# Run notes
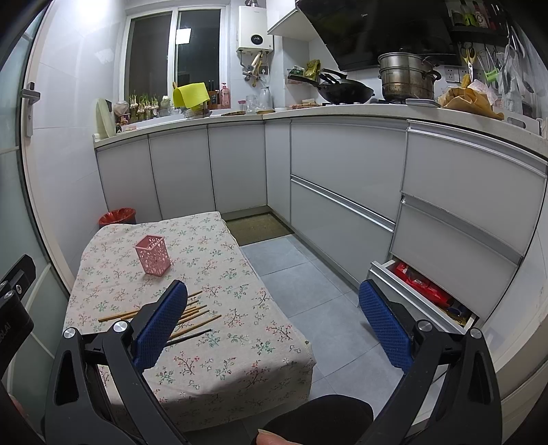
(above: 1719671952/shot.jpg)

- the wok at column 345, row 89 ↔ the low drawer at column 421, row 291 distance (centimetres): 101.4
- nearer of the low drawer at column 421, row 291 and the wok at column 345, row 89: low drawer
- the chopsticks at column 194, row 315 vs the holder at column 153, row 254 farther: holder
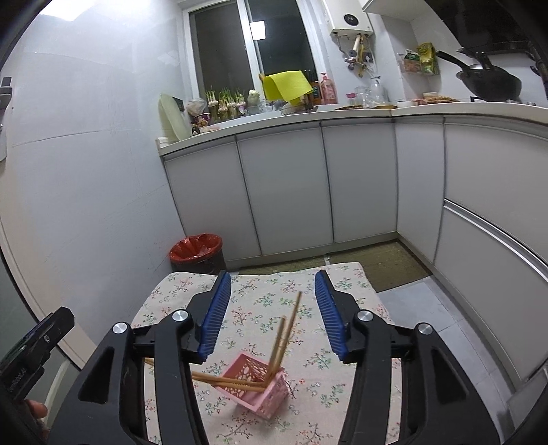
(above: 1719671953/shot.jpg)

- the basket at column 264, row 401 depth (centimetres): 20.3
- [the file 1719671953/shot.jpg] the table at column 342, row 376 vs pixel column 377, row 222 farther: pixel column 377, row 222
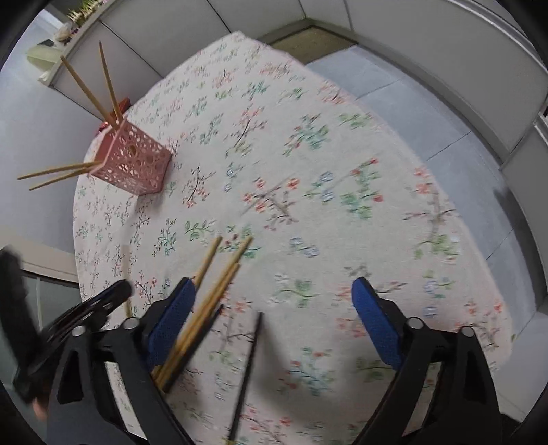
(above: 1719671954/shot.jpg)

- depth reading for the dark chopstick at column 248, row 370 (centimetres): 15.4
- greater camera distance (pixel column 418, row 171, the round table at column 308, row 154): round table at column 308, row 154
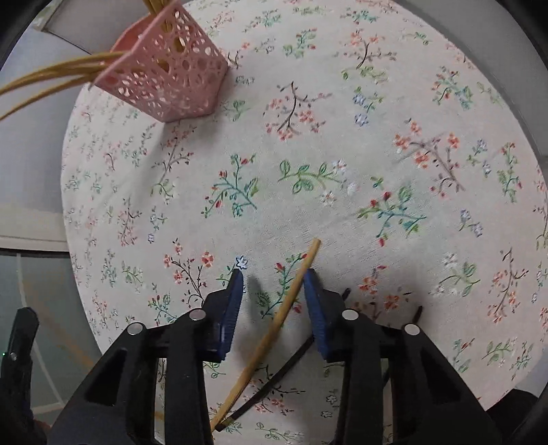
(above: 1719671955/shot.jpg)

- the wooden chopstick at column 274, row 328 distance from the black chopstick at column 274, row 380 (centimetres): 4.6
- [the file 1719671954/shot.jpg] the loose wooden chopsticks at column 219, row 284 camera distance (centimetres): 18.8
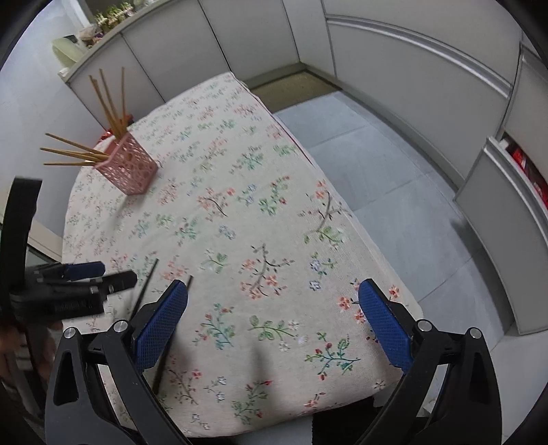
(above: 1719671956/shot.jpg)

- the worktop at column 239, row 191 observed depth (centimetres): 26.1
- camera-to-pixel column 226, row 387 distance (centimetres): 15.1
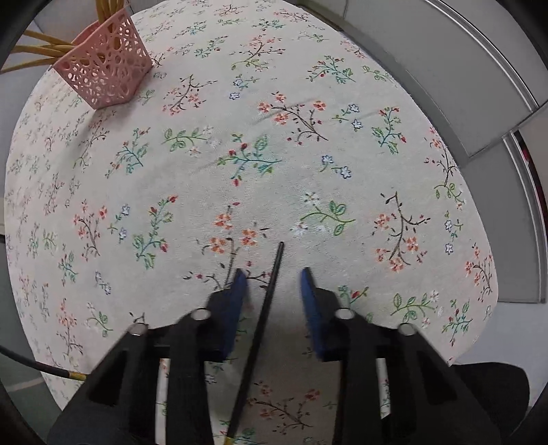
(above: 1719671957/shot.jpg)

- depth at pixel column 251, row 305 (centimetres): 12.3
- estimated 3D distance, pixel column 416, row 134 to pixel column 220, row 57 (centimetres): 20.7
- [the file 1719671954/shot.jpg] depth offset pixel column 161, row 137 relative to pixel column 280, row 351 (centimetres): 16.7
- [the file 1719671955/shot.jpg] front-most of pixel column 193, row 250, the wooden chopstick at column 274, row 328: wooden chopstick at column 274, row 328
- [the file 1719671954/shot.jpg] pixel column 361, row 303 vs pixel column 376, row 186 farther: pixel column 376, row 186
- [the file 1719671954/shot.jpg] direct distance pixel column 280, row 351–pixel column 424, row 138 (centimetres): 61.2
